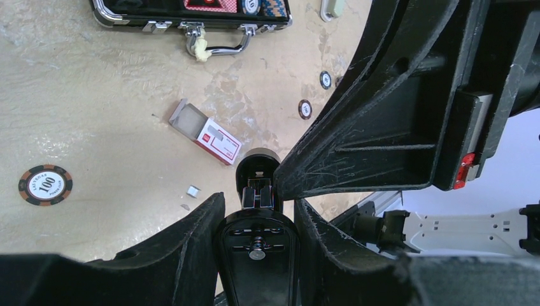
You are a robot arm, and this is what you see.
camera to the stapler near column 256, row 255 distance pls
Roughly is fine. 111 millimetres
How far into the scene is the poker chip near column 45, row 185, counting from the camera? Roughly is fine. 260 millimetres
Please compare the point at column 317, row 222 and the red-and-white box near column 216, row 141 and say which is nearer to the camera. The point at column 317, row 222
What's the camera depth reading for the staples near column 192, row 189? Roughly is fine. 369 millimetres
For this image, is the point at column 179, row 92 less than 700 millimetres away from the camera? Yes
